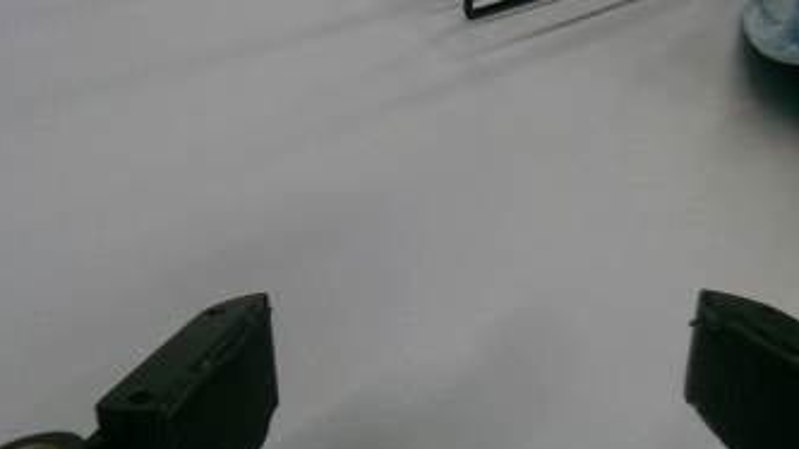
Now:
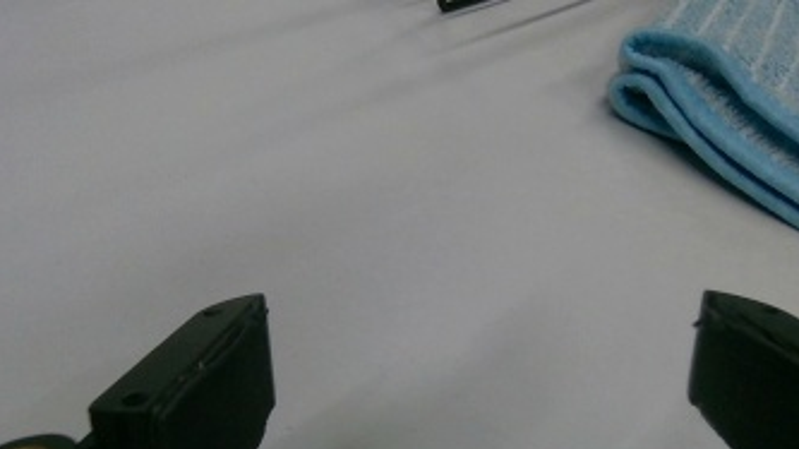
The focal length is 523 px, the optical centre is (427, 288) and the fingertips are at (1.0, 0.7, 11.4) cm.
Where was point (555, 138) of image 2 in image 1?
[582, 140]
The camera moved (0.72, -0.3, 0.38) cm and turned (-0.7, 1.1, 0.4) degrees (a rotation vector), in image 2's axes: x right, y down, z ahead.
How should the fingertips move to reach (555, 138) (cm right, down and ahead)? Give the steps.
In image 1: (582, 140)
Lens distortion: small
Without the rotation = (582, 140) rotated by (0.7, -1.1, -0.4) degrees = (571, 133)
Shift in x = 571 − 555 = 16 px
Pixels from centre = 571 − 427 = 144 px
Depth = (focal length × move right − pixels from centre × move ahead) / shift = (523 × 0.72 − 144 × 0.38) / 16 = (376.56 − 54.72) / 16 = 321.84 / 16 = 20.1 cm
Right of the camera = (x − centre x) × depth / focal length = (555 − 427) × 20.1 / 523 = 4.9 cm
Down from the camera = (y − centre y) × depth / focal length = (138 − 288) × 20.1 / 523 = -5.8 cm
Offset = (right, down, depth) − fingertips = (4.9, -5.8, 20.1) − (1.0, 0.7, 11.4) = (3.9, -6.5, 8.7) cm
Would closing now pinch that exact spot? no
